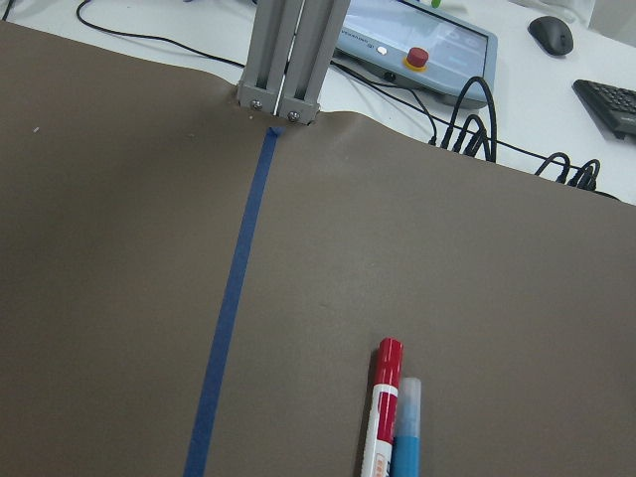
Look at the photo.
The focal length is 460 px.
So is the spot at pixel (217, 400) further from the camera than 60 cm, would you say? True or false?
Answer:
False.
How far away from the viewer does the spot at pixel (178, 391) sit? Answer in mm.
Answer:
Its depth is about 254 mm.
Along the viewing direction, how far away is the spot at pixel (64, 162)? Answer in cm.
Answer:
Looks like 32 cm.
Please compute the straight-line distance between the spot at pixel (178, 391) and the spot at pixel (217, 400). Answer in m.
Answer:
Around 0.02 m.
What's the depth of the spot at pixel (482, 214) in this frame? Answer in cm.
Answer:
Roughly 41 cm from the viewpoint.
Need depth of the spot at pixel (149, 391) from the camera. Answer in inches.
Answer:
It's 10 in away.
